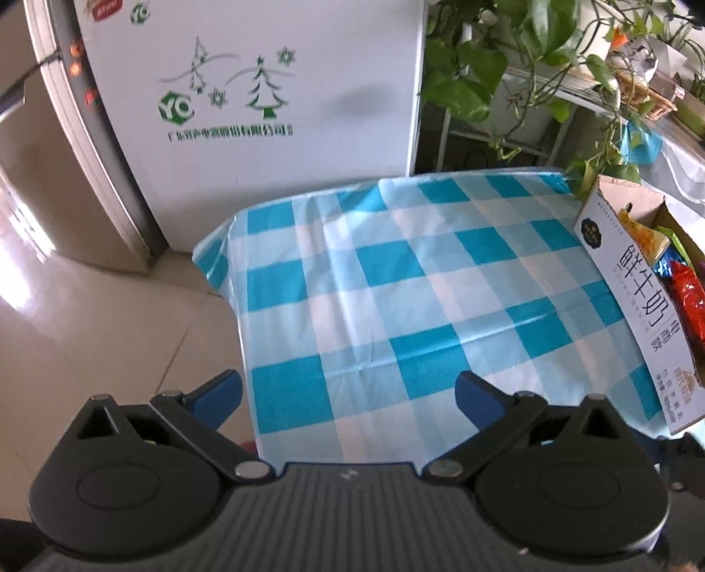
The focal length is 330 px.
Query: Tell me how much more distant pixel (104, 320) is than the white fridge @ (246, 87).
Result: 11.1 inches
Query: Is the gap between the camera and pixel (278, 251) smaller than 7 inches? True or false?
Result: false
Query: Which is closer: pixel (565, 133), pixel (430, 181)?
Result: pixel (430, 181)
